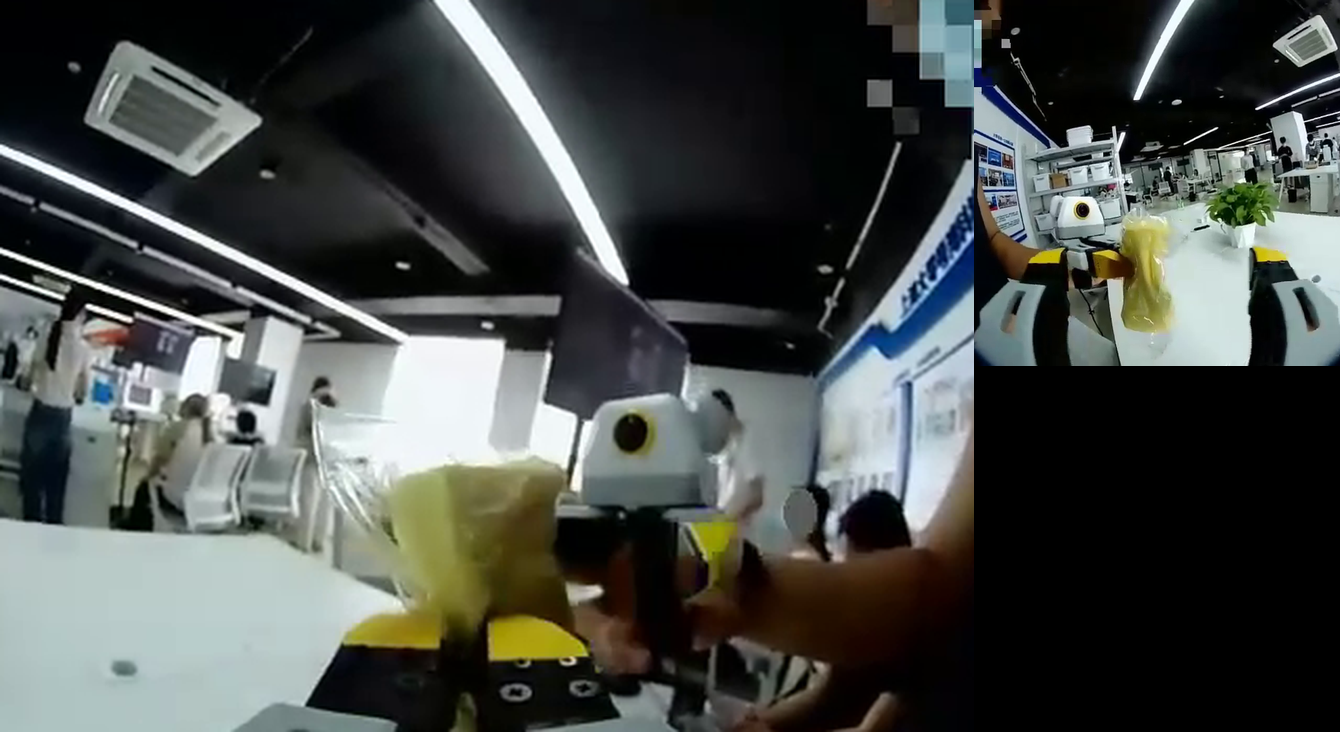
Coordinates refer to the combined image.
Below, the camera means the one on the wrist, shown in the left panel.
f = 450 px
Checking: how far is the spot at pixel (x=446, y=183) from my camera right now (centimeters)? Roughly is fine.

Roughly 278 centimeters from the viewpoint.

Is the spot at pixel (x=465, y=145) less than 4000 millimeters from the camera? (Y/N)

Y

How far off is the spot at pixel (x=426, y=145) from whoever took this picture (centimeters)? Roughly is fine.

242 centimeters, roughly.

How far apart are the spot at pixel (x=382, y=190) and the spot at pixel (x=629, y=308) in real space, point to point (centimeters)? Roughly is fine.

Approximately 232 centimeters.

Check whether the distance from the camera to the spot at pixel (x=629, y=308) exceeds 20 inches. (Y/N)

Y

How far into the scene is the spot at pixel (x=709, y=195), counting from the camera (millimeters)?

Its depth is about 2291 millimeters.

